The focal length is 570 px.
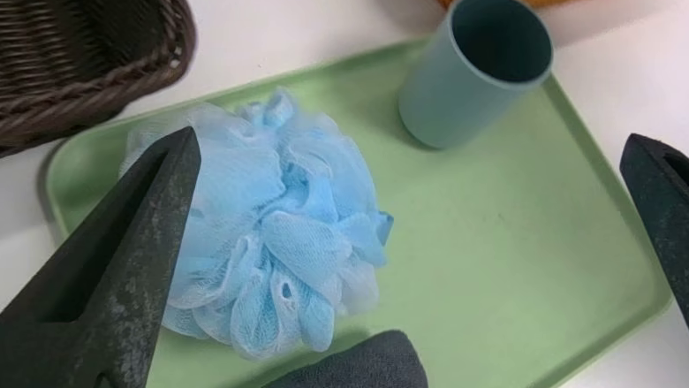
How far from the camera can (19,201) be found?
0.337 metres

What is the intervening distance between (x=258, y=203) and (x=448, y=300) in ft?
0.578

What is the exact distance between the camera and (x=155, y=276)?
9.8 cm

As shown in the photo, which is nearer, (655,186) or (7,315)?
(7,315)

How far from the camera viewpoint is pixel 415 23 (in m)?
0.464

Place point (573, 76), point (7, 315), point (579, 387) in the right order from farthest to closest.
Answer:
point (573, 76)
point (579, 387)
point (7, 315)

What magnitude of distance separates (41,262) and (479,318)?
0.887 feet

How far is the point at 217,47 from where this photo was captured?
0.407 m

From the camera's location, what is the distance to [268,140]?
273 millimetres

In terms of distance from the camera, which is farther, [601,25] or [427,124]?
[601,25]

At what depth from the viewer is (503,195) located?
42.3 centimetres

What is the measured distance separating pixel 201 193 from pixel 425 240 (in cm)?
19.2

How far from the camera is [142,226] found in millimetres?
92

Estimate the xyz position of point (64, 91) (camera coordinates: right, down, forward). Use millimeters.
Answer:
(-130, -48, 265)

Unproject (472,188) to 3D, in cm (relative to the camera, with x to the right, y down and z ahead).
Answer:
(9.5, -0.4, 41.8)

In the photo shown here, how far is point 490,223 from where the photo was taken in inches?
16.17

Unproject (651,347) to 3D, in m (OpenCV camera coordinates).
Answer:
(0.223, 0.112, 0.409)

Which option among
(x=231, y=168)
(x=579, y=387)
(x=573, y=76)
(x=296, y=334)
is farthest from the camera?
(x=573, y=76)

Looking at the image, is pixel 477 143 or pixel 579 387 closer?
pixel 579 387

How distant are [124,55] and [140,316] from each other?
30.4cm

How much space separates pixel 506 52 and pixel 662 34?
0.277 m

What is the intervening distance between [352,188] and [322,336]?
2.84 inches

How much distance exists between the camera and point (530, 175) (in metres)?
0.437
